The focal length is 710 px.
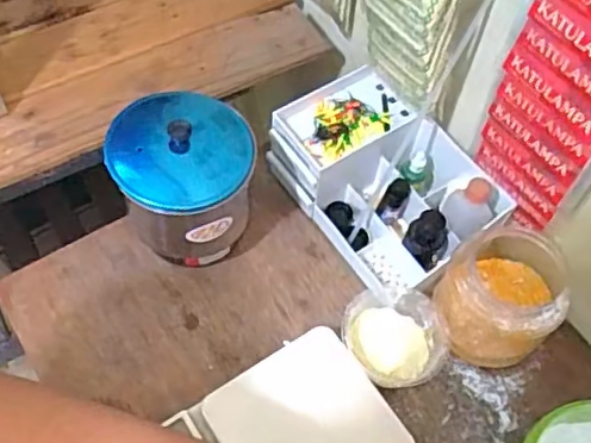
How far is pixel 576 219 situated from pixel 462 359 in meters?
0.175

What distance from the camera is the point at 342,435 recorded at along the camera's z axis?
0.646 meters

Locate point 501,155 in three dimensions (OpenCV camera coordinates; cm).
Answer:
(19.3, -6.2, 67.5)

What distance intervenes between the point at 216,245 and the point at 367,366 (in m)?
0.191

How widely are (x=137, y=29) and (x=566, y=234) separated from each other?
0.516m

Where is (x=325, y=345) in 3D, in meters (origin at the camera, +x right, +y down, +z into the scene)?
(0.029, 0.120, 0.681)

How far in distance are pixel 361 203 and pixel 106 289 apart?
0.298 meters

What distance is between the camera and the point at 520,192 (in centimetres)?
68.5

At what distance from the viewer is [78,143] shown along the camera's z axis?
0.740 meters

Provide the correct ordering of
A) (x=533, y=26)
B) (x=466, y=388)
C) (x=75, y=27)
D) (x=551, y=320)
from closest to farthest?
(x=533, y=26), (x=551, y=320), (x=466, y=388), (x=75, y=27)

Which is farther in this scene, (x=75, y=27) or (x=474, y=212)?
(x=75, y=27)

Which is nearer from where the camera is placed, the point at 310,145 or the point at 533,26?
the point at 533,26

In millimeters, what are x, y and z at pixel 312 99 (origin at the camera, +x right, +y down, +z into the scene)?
(19, -132, 765)

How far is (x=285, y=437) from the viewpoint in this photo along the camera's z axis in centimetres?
64.3

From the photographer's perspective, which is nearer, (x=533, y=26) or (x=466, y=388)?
(x=533, y=26)

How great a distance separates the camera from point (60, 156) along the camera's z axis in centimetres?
73.6

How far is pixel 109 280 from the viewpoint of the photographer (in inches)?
29.49

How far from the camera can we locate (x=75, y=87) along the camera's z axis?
77.5 centimetres

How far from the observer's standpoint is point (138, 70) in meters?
0.789

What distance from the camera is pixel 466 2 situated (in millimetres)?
651

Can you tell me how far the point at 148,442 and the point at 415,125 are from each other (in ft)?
1.488

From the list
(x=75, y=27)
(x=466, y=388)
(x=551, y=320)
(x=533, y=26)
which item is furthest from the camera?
(x=75, y=27)

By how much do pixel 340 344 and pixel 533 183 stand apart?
0.764 feet
